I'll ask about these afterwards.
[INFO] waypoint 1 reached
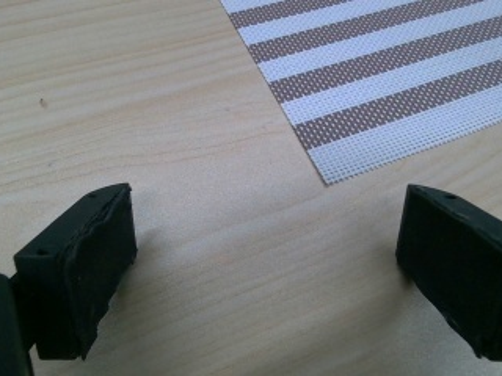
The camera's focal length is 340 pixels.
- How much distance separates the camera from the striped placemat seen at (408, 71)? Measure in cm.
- 14.2 cm
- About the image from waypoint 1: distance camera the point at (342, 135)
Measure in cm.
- 12.5 cm
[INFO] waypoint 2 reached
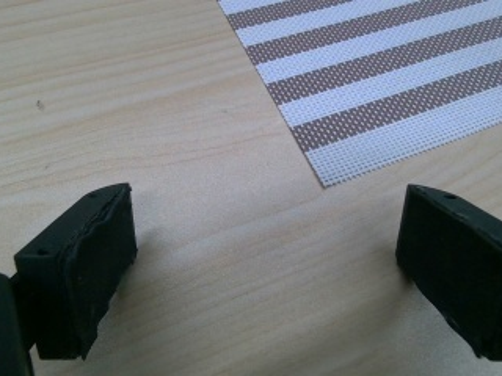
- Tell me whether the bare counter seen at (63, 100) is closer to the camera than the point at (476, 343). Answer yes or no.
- No
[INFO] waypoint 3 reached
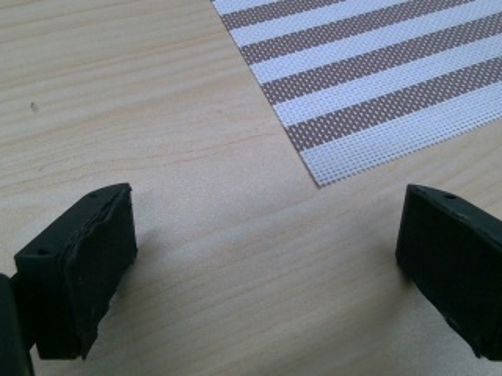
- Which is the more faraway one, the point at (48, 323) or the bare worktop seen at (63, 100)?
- The bare worktop seen at (63, 100)
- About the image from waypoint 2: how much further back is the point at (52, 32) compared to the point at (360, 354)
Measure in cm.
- 5.5 cm
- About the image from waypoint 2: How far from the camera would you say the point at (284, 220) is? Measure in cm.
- 11.0 cm
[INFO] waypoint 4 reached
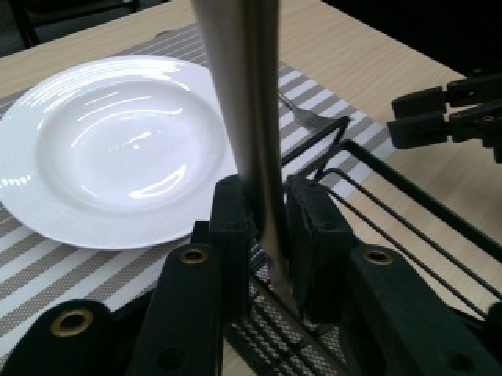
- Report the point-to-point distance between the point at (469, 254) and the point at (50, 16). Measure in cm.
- 138.8 cm
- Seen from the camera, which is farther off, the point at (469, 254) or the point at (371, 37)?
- The point at (371, 37)
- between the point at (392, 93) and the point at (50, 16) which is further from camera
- The point at (50, 16)
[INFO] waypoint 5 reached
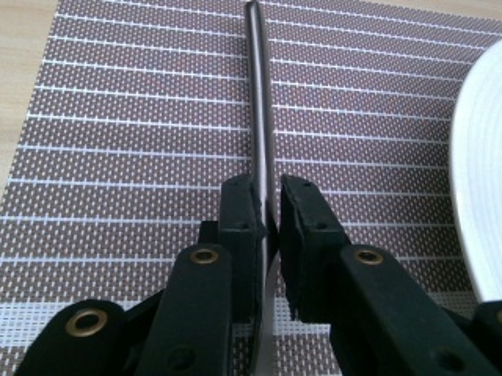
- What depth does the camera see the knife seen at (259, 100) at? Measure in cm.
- 11.4 cm
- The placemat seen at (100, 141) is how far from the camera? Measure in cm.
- 11.8 cm
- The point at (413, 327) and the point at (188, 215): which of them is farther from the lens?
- The point at (188, 215)
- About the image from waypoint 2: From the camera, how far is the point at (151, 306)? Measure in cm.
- 9.6 cm
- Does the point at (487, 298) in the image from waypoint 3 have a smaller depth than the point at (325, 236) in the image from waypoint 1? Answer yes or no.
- Yes
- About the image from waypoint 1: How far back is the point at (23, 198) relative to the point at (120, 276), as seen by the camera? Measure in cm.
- 2.9 cm
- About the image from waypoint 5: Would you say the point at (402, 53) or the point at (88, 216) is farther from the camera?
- The point at (402, 53)
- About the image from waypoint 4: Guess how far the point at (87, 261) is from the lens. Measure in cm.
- 24.1 cm
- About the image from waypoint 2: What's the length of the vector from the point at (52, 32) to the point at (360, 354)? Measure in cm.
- 17.3 cm
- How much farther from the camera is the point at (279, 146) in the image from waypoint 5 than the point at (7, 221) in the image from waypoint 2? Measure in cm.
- 2.7 cm
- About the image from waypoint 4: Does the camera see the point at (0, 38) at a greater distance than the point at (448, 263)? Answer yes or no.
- Yes
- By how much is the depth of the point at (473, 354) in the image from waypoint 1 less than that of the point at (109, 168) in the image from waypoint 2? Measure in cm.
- 2.3 cm
